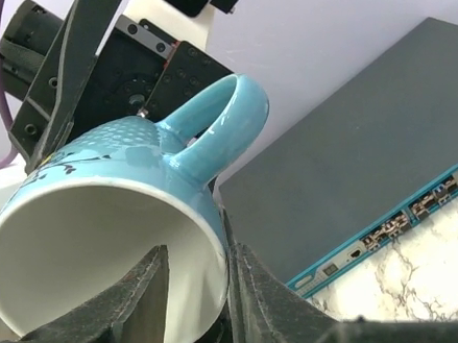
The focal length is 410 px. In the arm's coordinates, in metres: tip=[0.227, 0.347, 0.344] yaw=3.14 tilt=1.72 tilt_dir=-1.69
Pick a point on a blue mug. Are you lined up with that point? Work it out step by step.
Blue mug: at (66, 214)
Going straight down, the gripper lands at: (203, 256)
Gap right in the picture ≈ -0.042 m
Gap up in the picture ≈ 0.020 m
Picture right, in the arm's axes = (cos(yaw), sin(yaw)) = (cos(3.14), sin(3.14)) = (-1.000, 0.002)
Picture up, in the arm's axes = (-sin(yaw), cos(yaw)) = (-0.002, -1.000)
Move = gap right · picture right + gap up · picture up = -0.042 · (-1.000, 0.002) + 0.020 · (-0.002, -1.000) = (0.042, -0.020) m
Target = tip + move = (0.227, 0.347) + (0.042, -0.020) = (0.269, 0.327) m
Distance to move = √(0.042² + (-0.020)²) = 0.047 m
Lined up (within 0.02 m)? 0.047 ≥ 0.02, so no
